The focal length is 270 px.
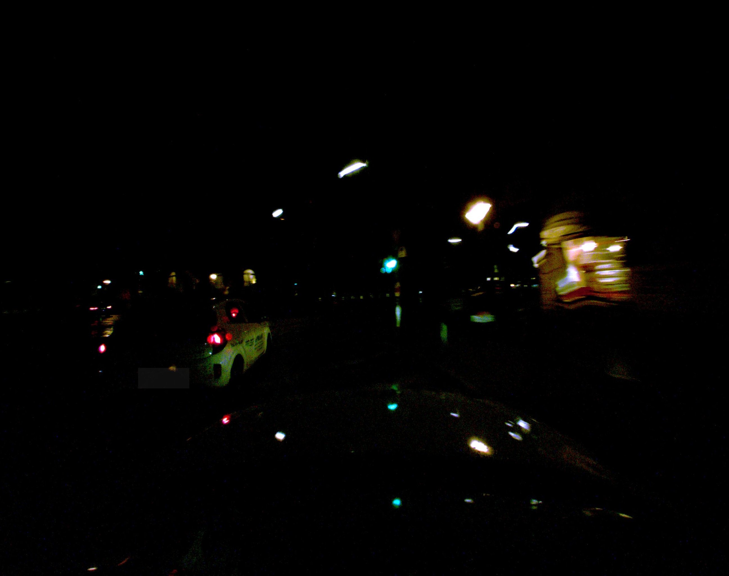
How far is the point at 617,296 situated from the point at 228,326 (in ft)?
29.8

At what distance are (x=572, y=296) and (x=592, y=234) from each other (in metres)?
2.30

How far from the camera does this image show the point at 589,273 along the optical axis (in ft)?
25.6

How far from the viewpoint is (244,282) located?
32.7 metres

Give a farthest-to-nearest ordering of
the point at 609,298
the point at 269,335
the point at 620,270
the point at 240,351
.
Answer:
1. the point at 609,298
2. the point at 620,270
3. the point at 269,335
4. the point at 240,351

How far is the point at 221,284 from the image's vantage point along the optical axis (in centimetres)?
3311

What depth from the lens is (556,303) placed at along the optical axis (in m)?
8.46

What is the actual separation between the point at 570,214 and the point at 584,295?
2469mm

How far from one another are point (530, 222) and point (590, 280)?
260cm

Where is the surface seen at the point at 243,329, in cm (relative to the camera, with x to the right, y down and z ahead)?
(-208, 70, 450)

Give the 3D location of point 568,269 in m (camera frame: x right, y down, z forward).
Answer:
(7.21, -0.59, 9.88)

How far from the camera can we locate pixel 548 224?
300 inches

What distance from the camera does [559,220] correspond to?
7353mm

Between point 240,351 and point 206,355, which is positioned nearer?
point 206,355

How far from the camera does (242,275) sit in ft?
108

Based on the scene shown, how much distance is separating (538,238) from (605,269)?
91.3 inches

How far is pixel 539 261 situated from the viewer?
9.05 metres

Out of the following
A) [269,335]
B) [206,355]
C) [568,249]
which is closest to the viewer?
[206,355]

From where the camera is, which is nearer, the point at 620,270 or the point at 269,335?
the point at 269,335

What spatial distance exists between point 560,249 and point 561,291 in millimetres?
1295

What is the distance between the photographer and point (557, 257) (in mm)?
8543

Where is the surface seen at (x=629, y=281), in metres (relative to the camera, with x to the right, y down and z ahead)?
(6.38, -0.13, 6.70)

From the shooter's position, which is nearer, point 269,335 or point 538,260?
point 269,335
